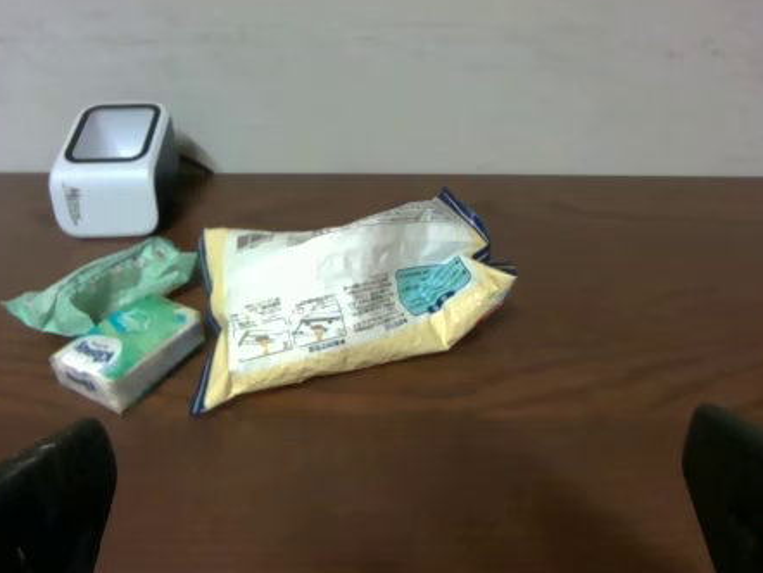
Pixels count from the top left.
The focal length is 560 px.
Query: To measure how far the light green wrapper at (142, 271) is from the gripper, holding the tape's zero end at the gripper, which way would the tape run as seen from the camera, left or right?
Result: Left
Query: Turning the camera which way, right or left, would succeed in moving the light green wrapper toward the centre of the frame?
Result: Left
